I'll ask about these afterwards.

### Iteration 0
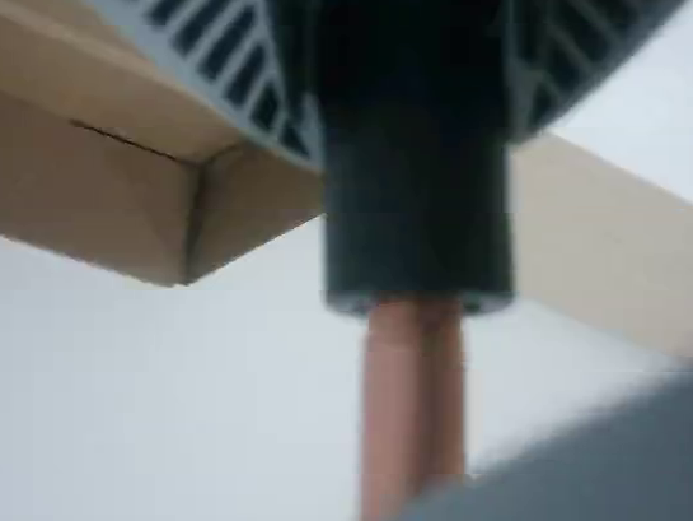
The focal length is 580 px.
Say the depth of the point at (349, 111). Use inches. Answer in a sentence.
As far as I can tell, the point at (349, 111) is 4.4 inches from the camera.

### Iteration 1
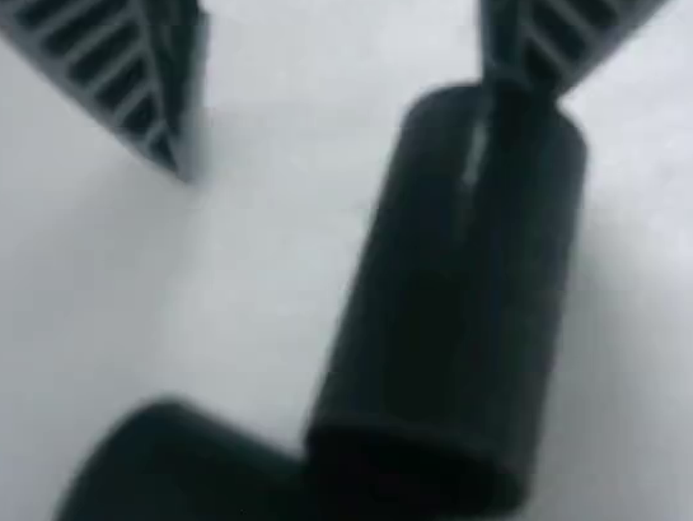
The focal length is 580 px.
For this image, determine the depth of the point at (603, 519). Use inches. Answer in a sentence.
The point at (603, 519) is at a depth of 7.2 inches.
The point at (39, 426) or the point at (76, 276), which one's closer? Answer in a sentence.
Comparing the point at (76, 276) and the point at (39, 426), the smaller distance from the camera belongs to the point at (76, 276).
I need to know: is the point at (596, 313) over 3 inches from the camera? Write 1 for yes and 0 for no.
1

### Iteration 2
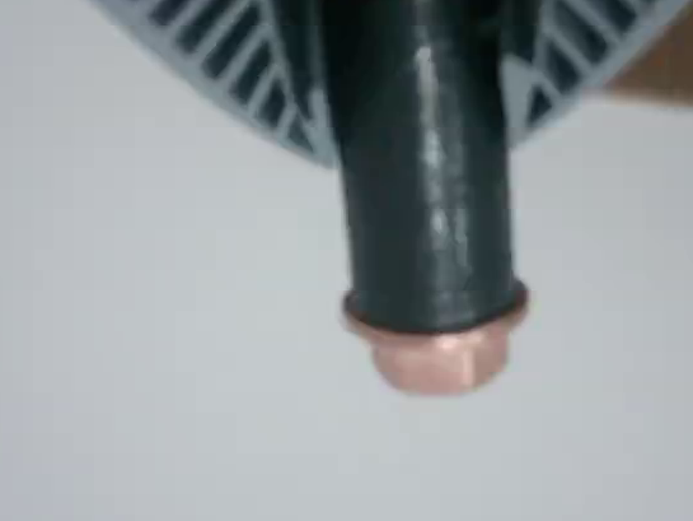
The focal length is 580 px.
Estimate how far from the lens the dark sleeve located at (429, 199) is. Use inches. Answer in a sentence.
The photo places the dark sleeve located at (429, 199) at a depth of 4.6 inches.
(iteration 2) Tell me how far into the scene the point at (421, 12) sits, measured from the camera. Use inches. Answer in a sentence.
The depth of the point at (421, 12) is 4.2 inches.
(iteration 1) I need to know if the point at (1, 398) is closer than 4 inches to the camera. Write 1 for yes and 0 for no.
0
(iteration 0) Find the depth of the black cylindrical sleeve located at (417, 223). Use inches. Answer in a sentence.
As far as I can tell, the black cylindrical sleeve located at (417, 223) is 4.0 inches from the camera.
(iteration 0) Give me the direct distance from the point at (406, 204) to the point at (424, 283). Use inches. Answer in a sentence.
The 3D distance between the point at (406, 204) and the point at (424, 283) comes to 0.6 inches.
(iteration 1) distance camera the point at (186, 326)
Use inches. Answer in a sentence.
From the lens, the point at (186, 326) is about 6.1 inches away.
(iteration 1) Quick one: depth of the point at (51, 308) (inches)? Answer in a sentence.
The point at (51, 308) appears at a camera distance of 6.0 inches.
